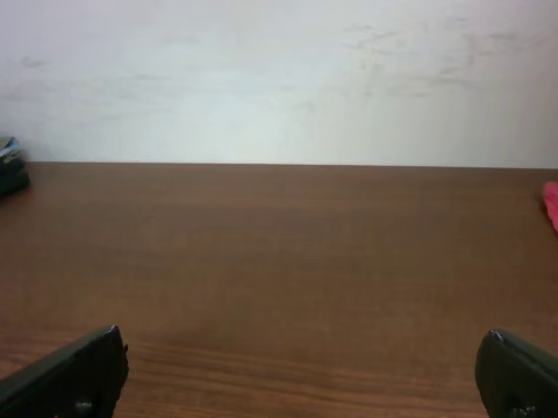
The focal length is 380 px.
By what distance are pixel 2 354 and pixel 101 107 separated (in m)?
0.441

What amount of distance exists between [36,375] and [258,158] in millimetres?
584

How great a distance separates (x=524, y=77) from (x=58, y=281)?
0.634m

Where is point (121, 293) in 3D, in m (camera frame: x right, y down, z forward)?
(-0.155, 0.083, 0.381)

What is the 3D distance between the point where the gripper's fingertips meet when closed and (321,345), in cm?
22.5

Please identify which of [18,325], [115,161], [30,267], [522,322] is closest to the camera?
[522,322]

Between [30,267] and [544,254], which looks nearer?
[544,254]

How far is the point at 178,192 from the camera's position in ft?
1.876

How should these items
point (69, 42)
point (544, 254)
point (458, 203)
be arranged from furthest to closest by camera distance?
point (69, 42)
point (458, 203)
point (544, 254)

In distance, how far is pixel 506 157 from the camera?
1.835 feet

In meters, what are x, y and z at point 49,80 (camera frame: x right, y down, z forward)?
(-0.378, -0.212, 0.641)

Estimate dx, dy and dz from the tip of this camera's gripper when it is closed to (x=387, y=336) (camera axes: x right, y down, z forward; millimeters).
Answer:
(85, 71, 212)

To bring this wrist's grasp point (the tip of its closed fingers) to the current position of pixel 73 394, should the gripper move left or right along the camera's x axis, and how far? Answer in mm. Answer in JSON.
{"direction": "left", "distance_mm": 46}

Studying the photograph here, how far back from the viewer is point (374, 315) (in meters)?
0.328

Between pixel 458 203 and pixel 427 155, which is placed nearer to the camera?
pixel 458 203

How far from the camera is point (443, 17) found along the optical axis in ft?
1.590

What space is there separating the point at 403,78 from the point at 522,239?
273 mm

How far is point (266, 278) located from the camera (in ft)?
1.262

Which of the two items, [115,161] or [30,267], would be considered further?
[115,161]

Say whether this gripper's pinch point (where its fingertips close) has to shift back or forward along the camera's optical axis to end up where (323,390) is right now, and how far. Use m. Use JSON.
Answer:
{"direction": "forward", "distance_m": 0.174}

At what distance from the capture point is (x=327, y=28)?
20.46 inches

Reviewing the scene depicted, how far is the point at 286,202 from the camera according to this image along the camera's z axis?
0.519m

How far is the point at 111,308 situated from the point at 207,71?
379 millimetres

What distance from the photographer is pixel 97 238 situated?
18.74 inches

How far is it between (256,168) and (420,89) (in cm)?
28.0

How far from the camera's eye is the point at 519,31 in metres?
0.475

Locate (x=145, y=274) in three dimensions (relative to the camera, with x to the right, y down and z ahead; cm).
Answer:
(-13.9, 6.9, 40.5)
